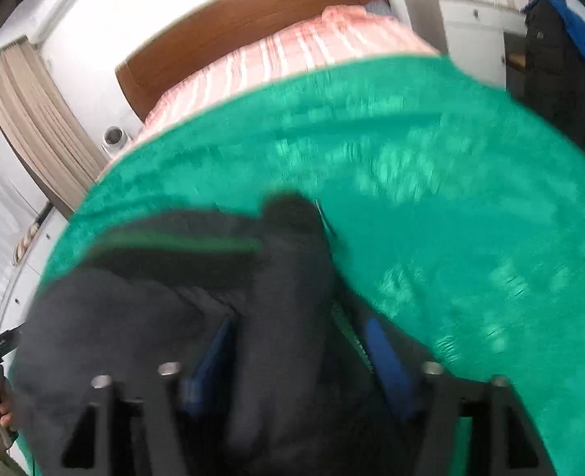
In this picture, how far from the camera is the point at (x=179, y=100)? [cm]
122.5
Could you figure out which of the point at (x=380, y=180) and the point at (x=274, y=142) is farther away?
point at (x=274, y=142)
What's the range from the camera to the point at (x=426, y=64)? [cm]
48.3
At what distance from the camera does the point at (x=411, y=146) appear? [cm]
25.1
